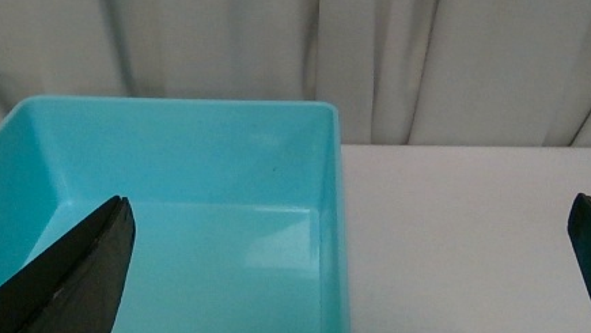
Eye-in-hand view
left/right shift for the turquoise bin located at (65, 162):
Left: 7.7 inches
the turquoise bin located at (65, 162) along-axis offset from the jaw tips:
10.9 inches
